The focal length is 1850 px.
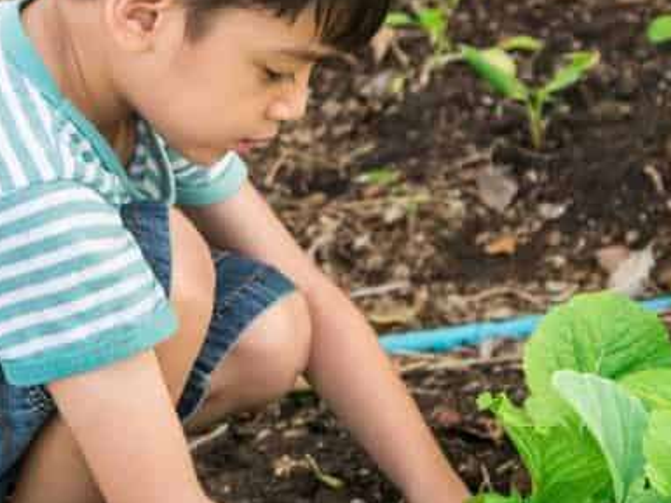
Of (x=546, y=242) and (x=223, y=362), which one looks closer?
(x=223, y=362)

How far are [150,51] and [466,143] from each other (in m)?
1.06

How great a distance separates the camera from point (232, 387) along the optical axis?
208cm

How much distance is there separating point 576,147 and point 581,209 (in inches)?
5.0

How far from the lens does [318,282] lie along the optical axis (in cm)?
212

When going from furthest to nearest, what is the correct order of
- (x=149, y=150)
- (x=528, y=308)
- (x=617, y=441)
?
(x=528, y=308), (x=149, y=150), (x=617, y=441)

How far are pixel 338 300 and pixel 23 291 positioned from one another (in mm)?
492

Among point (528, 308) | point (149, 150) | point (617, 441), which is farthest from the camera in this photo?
point (528, 308)

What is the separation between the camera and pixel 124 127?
1894 millimetres

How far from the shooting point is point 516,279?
2490 millimetres

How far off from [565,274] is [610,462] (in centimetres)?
100

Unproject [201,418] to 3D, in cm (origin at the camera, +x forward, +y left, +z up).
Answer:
(215, 15, -19)

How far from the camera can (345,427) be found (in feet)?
7.28

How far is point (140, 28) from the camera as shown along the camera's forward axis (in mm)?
1695

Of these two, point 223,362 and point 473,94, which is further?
point 473,94

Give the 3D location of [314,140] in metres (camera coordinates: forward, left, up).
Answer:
(2.78, 0.03, 0.17)

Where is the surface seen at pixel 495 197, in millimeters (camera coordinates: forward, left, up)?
(2604, -226, 76)

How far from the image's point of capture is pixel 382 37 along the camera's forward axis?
2.90 m

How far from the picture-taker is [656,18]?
283 centimetres

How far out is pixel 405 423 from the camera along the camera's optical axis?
2007 millimetres

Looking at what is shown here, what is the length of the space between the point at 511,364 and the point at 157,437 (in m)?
0.70

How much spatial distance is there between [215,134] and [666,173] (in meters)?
1.01

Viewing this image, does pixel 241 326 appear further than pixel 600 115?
No
